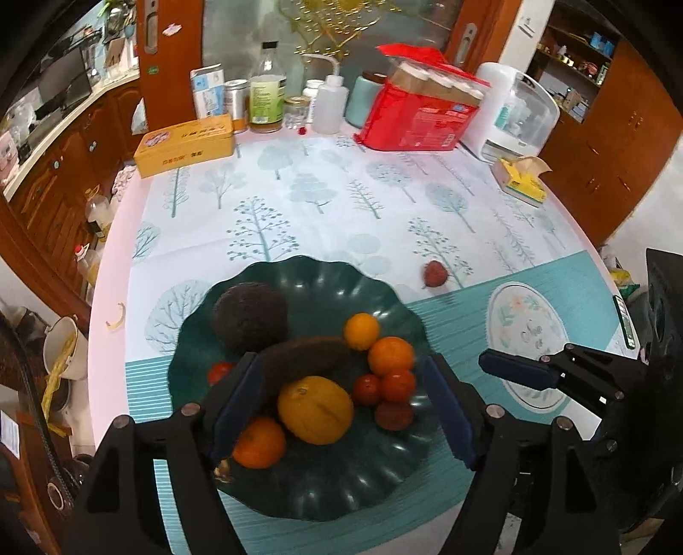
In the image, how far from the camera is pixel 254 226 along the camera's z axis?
30.4cm

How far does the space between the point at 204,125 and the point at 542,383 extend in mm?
552

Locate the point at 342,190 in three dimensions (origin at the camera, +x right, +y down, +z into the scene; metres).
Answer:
(0.004, -0.147, 0.369)

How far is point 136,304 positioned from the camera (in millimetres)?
222

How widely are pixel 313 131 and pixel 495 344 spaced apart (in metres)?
0.50

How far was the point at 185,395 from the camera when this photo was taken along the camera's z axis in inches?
6.81

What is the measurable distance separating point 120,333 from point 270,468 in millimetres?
204

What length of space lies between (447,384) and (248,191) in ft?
1.14

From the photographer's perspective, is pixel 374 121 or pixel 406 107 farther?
pixel 374 121

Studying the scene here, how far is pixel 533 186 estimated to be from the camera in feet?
1.52

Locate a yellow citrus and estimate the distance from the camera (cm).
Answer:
(316,410), 15.8 cm

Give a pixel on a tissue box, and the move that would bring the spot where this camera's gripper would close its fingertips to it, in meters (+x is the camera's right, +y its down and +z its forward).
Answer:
(521,179), offset (0.419, -0.289, 0.332)

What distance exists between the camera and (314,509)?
144mm

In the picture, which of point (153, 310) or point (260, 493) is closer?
point (260, 493)

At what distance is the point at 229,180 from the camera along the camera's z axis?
13.54 inches

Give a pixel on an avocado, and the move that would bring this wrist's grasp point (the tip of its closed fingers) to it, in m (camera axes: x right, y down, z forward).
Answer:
(250, 316), offset (-0.066, -0.015, 0.055)

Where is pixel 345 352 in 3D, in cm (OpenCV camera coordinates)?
(0.4, 5.3, 21.8)

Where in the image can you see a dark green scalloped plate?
[342, 483]

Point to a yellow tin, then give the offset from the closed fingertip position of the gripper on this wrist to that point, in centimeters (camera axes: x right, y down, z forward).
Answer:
(186, 147), offset (-25.0, -26.5, 19.8)

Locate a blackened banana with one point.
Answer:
(307, 354)

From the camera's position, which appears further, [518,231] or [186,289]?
[518,231]

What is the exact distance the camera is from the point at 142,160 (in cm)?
30.3

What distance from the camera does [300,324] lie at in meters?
0.24
